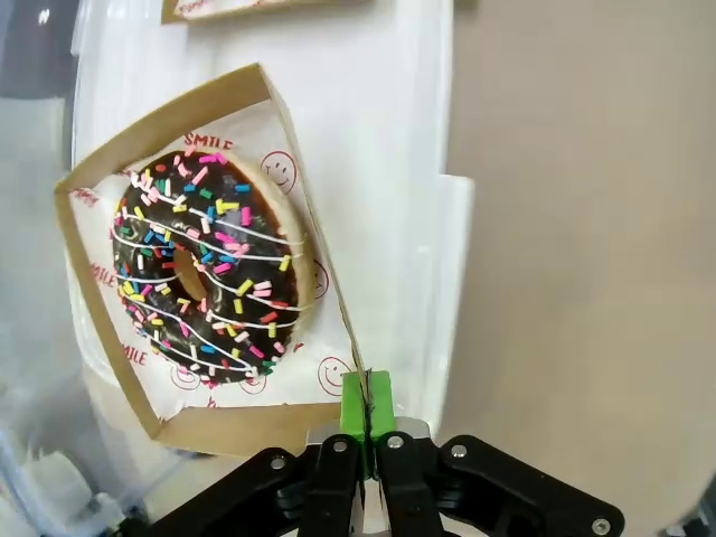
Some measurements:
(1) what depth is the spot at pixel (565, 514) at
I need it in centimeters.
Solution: Around 7.1 cm.
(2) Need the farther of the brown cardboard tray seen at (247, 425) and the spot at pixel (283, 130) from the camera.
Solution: The brown cardboard tray seen at (247, 425).
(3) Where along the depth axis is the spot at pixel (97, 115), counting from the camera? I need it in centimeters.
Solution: Around 26.1 cm.
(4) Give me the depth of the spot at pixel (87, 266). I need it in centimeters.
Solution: Around 17.2 cm.
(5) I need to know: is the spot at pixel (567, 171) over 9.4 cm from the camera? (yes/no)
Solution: Yes.
